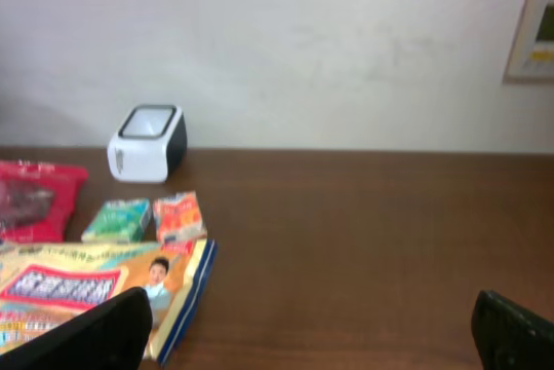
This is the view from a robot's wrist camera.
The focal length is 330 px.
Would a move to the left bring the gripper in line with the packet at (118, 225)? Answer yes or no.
Yes.
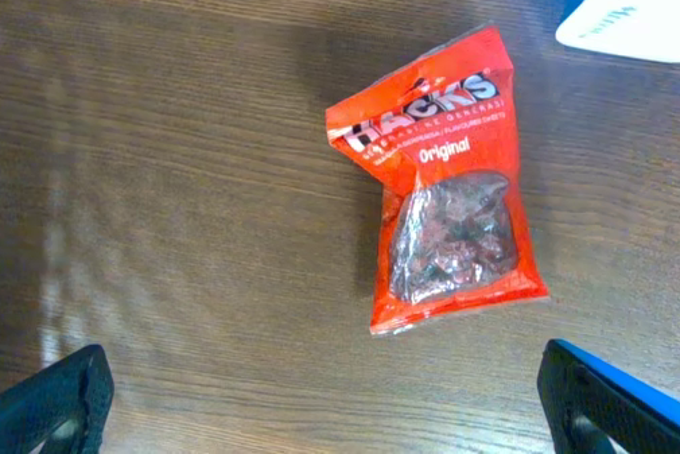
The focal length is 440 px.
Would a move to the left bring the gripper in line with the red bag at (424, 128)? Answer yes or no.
No.
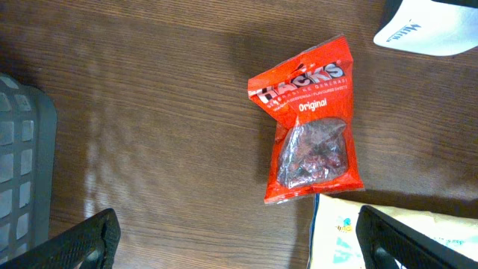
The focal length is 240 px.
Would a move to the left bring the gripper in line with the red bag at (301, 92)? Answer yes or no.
No.
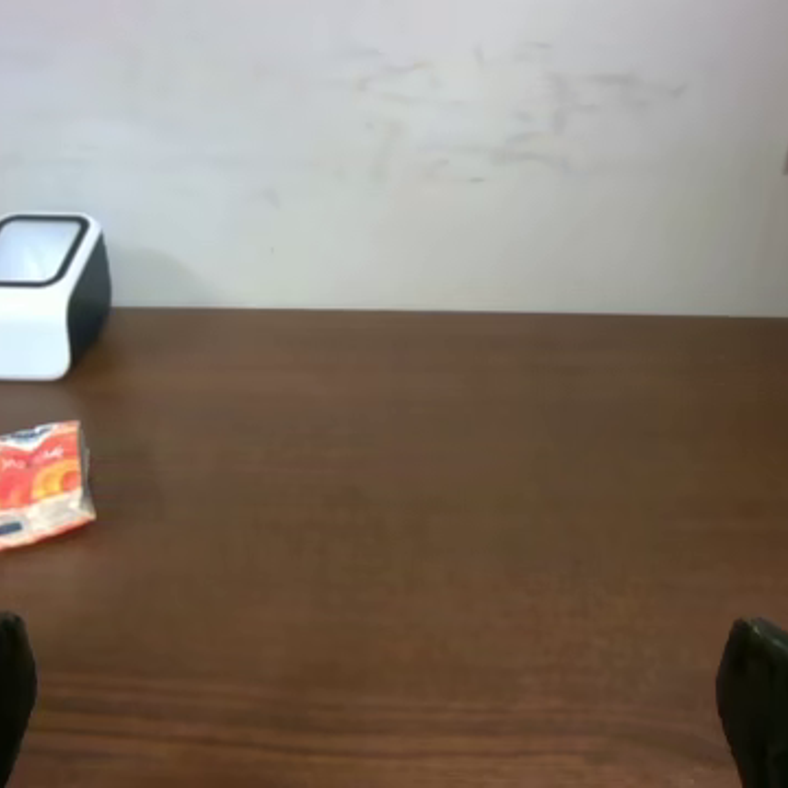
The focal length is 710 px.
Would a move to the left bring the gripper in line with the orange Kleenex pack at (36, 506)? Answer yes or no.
Yes.
